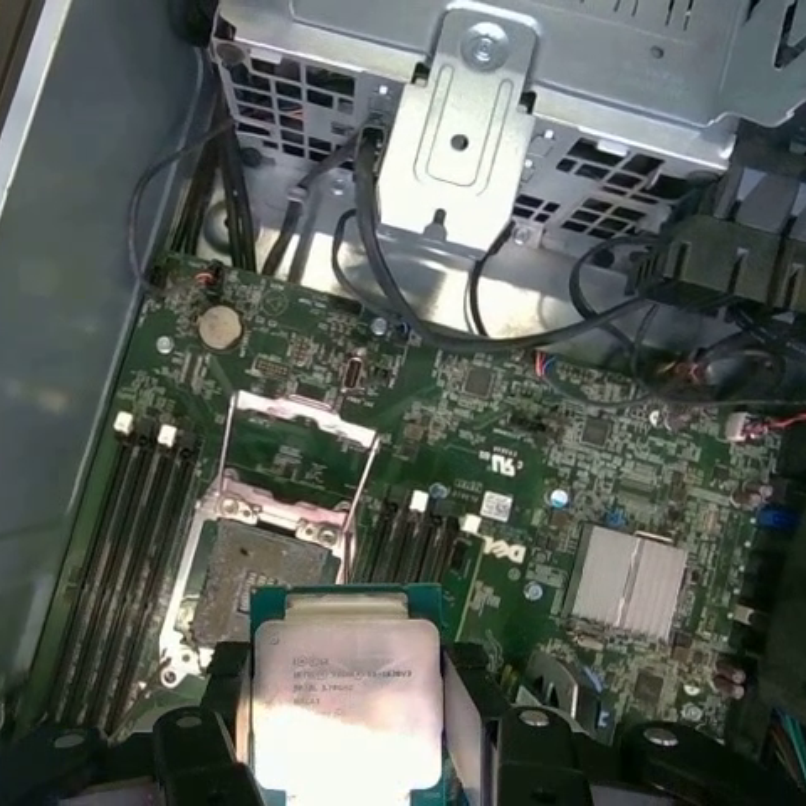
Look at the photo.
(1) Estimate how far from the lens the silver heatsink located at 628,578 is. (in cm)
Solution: around 29.4 cm
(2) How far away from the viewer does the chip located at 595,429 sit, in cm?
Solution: around 30.7 cm
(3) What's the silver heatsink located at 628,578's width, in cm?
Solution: around 4.6 cm
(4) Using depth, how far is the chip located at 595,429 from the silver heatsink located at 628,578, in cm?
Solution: around 6.8 cm
